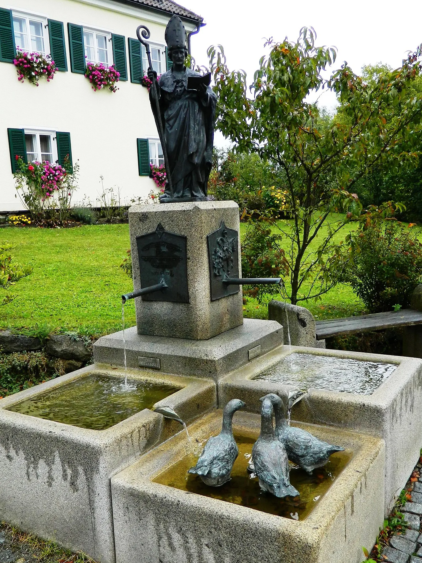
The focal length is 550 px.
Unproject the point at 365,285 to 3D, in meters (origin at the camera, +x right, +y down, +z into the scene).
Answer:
(2.18, 0.06, 7.79)

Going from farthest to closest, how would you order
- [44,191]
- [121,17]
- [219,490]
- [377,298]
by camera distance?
1. [121,17]
2. [44,191]
3. [377,298]
4. [219,490]

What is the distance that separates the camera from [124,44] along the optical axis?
17759 millimetres

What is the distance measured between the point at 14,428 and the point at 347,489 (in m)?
2.04

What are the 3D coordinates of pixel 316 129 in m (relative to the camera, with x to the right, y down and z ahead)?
(1.24, -1.78, 6.57)

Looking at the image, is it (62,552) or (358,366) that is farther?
(358,366)

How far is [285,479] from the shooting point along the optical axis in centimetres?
293

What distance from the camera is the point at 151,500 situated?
2.78 m

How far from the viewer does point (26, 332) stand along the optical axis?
6043mm

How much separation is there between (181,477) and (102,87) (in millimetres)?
15960

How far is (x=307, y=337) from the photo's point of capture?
5.97 m

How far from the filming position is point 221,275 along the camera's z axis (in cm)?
462

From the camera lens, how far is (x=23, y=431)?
3.37 meters

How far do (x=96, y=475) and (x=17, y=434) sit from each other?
2.23 ft

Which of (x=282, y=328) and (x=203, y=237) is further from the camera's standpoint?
(x=282, y=328)

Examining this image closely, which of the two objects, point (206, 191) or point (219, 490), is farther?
point (206, 191)

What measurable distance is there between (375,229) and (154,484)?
5.38 metres

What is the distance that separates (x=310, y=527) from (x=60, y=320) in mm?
4757

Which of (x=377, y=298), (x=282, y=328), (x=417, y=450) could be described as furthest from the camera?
(x=377, y=298)

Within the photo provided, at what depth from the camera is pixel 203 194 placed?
194 inches

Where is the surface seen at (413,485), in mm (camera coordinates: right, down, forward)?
(1503, 1512, 4039)

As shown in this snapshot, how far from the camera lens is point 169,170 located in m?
4.81

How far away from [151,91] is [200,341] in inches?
85.2
